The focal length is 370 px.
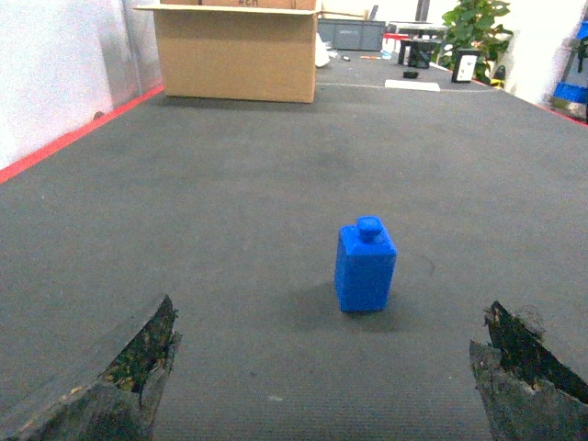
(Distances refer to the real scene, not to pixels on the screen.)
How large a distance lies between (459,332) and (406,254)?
0.123 meters

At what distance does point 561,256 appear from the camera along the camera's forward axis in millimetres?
460

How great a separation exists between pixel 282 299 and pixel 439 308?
15.7 centimetres

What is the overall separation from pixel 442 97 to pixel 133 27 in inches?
40.79

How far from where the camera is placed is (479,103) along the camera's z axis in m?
1.256

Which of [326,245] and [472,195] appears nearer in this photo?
[326,245]

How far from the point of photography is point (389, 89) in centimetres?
141.8

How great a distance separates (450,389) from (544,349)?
25.2 centimetres

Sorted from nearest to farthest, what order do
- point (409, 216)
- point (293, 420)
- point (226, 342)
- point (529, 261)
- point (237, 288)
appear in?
point (293, 420) < point (226, 342) < point (237, 288) < point (529, 261) < point (409, 216)

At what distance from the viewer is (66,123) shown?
81.4 cm

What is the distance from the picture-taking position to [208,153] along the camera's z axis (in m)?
0.729

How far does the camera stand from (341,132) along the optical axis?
2.898 feet

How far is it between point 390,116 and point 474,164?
37.7cm

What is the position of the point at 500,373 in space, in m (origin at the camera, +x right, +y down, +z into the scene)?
(0.048, 0.035, 0.089)

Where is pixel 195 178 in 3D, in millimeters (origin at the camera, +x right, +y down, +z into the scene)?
(-180, -87, 624)

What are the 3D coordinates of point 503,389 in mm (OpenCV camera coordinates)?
(48, 38, 88)

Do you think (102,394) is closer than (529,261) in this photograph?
Yes

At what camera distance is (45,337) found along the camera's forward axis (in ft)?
1.066

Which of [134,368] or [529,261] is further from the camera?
[529,261]

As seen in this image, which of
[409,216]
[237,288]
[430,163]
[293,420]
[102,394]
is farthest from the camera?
[430,163]

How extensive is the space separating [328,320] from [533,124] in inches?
39.70

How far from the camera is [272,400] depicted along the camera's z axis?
0.937ft

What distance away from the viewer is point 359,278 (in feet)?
1.115
